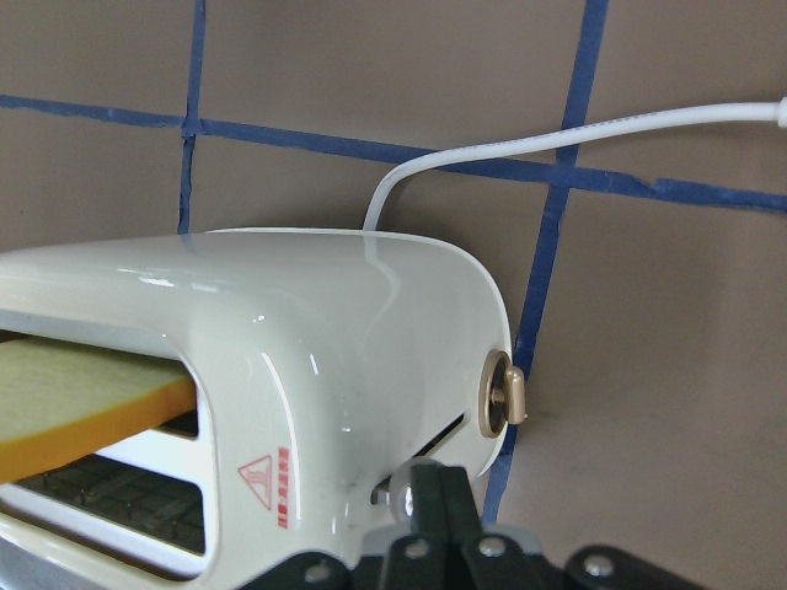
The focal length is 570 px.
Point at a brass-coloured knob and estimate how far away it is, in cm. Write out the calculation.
Position in the image: (501, 393)
Endpoints: (502, 350), (502, 430)
Apparent size = 430 - 350 = 80 px
Real size: about 3.7 cm
Depth = focal length * real size / apparent size = 570 * 3.7 / 80 = 26.4 cm
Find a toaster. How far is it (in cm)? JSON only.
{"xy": [342, 353], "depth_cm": 16.4}
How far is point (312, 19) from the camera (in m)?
0.320
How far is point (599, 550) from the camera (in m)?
0.108
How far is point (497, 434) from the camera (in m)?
0.253
